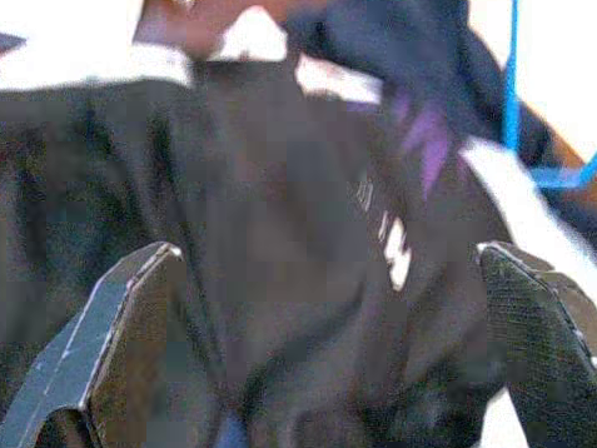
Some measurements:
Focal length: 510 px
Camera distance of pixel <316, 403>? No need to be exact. Maybe 18 cm.
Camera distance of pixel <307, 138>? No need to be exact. Maybe 20 cm.
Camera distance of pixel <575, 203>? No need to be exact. Maybe 31 cm.
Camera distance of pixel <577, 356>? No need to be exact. Maybe 7 cm.
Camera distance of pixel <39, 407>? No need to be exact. Maybe 7 cm.
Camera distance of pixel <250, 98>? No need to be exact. Maybe 21 cm.
